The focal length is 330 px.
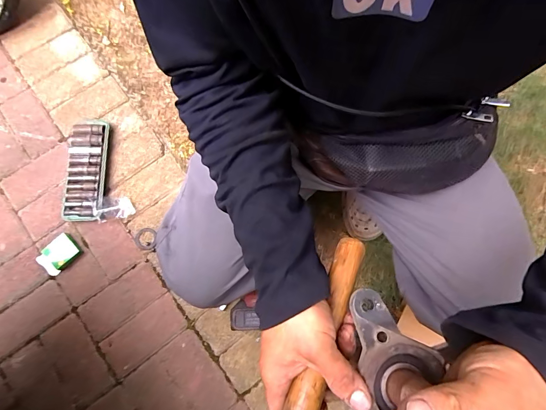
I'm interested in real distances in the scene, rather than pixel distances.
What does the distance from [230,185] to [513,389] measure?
10.27 inches

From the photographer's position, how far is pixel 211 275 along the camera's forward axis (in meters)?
0.528

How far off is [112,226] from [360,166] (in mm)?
664

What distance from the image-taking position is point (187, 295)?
0.540 m

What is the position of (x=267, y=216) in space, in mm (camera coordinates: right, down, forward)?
(-5, 10, 298)

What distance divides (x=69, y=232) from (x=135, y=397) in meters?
0.418

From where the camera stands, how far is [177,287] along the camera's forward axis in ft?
1.772

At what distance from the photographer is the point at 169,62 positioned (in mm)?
322

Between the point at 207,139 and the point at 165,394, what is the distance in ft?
2.166

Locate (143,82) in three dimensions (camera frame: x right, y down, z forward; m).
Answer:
(-0.380, -0.358, 0.958)

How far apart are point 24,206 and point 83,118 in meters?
0.274

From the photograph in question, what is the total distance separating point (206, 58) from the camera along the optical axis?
0.319 meters

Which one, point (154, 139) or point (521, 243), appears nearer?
point (521, 243)

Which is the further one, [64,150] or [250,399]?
[64,150]

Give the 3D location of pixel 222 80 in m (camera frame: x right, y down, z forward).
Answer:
(-0.051, -0.126, 0.333)

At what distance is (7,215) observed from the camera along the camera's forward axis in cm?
83.4

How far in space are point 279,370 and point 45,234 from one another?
0.795 m

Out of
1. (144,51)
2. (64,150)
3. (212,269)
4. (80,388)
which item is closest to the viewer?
(212,269)

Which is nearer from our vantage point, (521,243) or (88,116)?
(521,243)

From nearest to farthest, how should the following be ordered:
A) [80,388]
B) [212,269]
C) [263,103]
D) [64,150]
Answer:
[263,103] → [212,269] → [80,388] → [64,150]

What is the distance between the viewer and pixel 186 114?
34.7 centimetres

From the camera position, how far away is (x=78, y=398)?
0.726 m

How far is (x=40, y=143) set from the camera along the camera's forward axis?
885 millimetres
